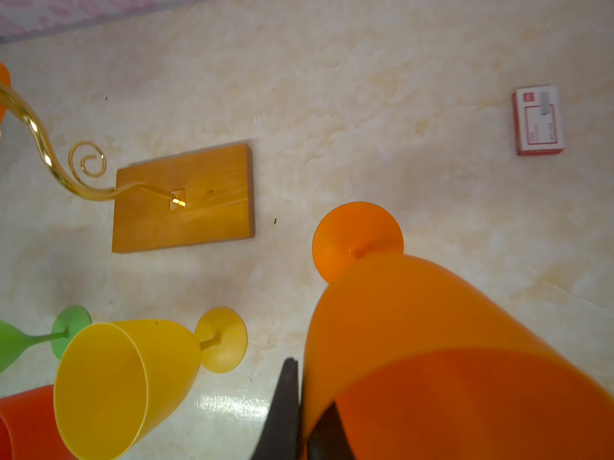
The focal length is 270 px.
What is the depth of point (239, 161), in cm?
36.3
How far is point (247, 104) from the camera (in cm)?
40.1
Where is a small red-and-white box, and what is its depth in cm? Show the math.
Position in the image: (536, 100)
Edges: (535, 86), (540, 154)
Apparent size = sqrt((540 - 535)^2 + (154 - 86)^2) = 68 px
True size ≈ 7.5 cm
Distance = focal length * true size / apparent size = 270 * 7.5 / 68 = 29.8 cm
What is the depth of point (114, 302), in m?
0.394
